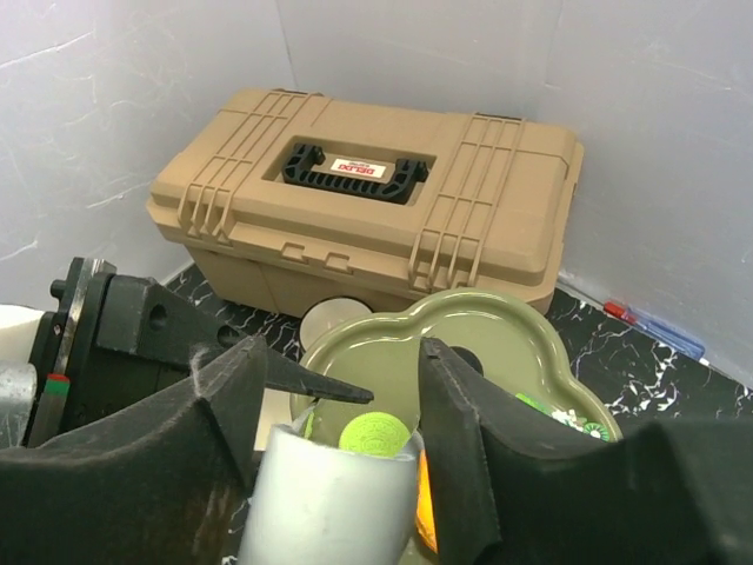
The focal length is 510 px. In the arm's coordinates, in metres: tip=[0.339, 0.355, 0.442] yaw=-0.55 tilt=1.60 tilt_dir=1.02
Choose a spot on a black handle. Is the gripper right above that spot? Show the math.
Black handle: at (307, 155)
Going straight down, the gripper lands at: (399, 550)
Offset right in the image ≈ -0.076 m
Offset up in the image ≈ 0.388 m
Image right, in the arm's axes = (cos(yaw), sin(yaw)) = (cos(-0.55), sin(-0.55)) = (0.853, -0.523)
Image up, in the arm's axes = (-sin(yaw), cos(yaw)) = (0.523, 0.853)
Move = offset right × image right + offset up × image up = -0.076 × (0.853, -0.523) + 0.388 × (0.523, 0.853) = (0.138, 0.371) m
New position = tip + move = (0.339, 0.355) + (0.138, 0.371) = (0.477, 0.726) m
Length of the move = √(0.138² + 0.371²) = 0.396 m
Lined up (within 0.02 m)? 0.396 ≥ 0.02, so no
